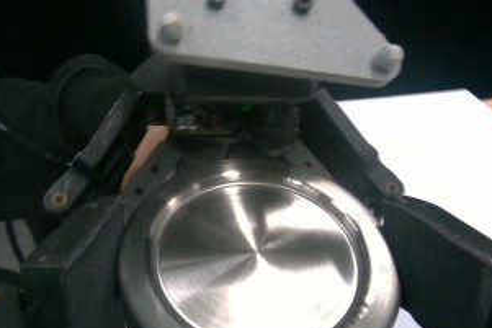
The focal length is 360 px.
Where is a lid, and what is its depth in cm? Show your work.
Pixel: (255, 261)
Endpoints: (120, 273), (396, 273)
Size in pixels = 396 - 120 = 276 px
True size ~ 6.1 cm
Distance = focal length * true size / size in pixels = 360 * 6.1 / 276 = 8.0 cm
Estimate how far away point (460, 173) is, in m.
0.403
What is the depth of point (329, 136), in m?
0.142
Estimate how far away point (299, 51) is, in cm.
8.4
